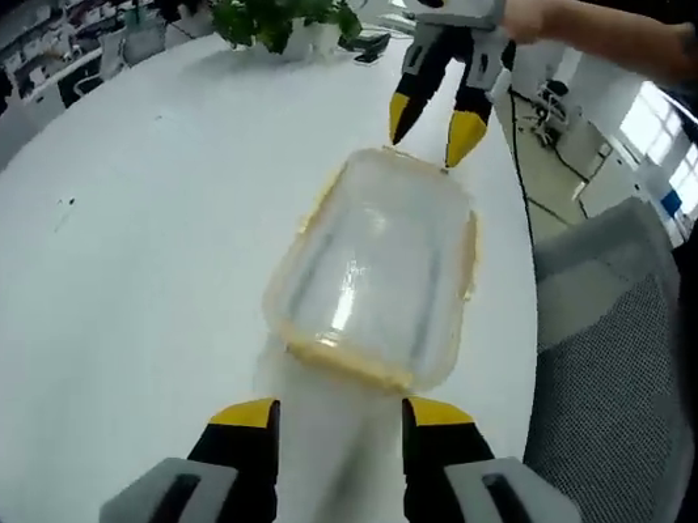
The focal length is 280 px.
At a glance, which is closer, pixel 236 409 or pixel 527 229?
pixel 236 409

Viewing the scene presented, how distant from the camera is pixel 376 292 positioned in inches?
9.06

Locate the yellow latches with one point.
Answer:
(468, 259)

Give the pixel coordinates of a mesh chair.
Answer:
[609,348]

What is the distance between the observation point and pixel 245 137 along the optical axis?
325mm

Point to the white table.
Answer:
(98, 256)

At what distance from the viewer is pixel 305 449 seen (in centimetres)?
15.1

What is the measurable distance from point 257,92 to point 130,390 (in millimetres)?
484

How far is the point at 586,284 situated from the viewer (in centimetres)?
23.5

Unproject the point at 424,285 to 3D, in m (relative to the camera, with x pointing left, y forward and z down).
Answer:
(-0.068, 0.242, 0.021)

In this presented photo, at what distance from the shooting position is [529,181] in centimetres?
203.7

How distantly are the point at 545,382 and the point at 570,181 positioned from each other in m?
3.394

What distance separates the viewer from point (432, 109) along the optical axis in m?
0.480

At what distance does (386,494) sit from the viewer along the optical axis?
0.139 meters

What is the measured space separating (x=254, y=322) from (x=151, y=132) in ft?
1.200

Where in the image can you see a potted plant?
(284, 7)

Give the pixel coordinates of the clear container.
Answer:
(377, 267)

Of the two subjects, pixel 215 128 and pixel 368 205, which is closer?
pixel 368 205

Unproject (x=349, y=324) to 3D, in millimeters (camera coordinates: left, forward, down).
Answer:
(0, 209, 48)

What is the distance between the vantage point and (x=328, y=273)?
0.232 meters

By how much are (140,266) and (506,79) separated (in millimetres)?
344

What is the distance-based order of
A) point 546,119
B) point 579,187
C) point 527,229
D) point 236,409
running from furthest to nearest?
1. point 546,119
2. point 579,187
3. point 527,229
4. point 236,409
